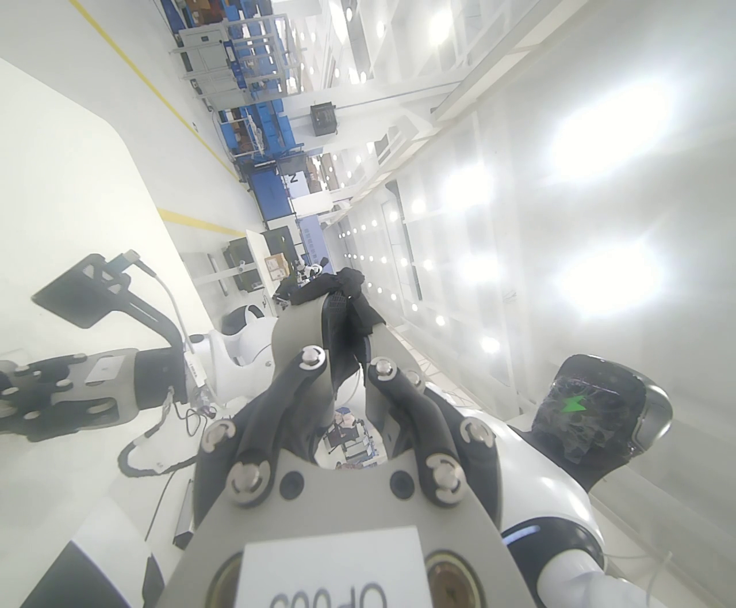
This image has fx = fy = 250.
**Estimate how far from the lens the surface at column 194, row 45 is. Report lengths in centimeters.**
398

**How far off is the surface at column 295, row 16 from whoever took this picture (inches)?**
173

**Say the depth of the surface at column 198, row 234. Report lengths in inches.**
105

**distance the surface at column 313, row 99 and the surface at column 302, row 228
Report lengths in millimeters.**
2821

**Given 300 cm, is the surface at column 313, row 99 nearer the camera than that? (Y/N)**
N

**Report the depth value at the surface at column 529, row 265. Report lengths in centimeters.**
417

